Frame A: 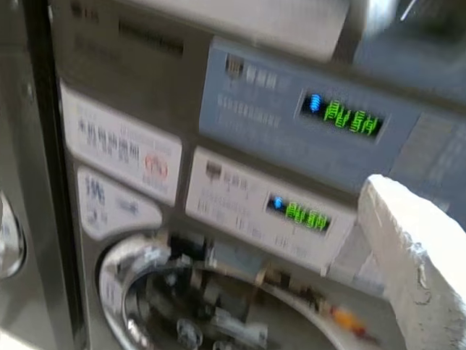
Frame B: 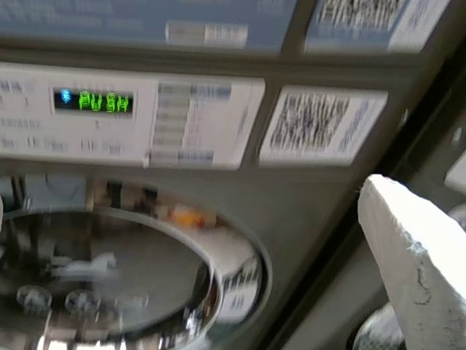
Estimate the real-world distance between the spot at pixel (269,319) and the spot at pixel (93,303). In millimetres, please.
315 millimeters
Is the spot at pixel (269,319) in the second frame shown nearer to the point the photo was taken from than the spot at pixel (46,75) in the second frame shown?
No
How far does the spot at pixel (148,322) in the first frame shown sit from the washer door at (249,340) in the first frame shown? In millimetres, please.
212 millimeters
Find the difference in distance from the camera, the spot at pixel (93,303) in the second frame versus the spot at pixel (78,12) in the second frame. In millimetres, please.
354 millimeters
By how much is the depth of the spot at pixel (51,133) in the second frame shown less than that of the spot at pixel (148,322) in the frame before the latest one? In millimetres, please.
442 millimeters
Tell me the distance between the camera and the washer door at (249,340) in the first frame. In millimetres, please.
771 millimeters
